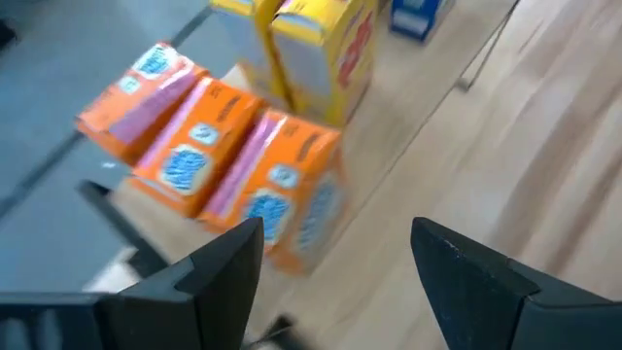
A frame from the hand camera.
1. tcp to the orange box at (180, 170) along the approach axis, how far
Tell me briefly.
About 44 mm, forward only.
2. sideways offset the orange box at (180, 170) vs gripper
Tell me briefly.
Looks like 73 mm left.
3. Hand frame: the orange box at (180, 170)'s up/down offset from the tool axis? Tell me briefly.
Roughly 8 mm up.
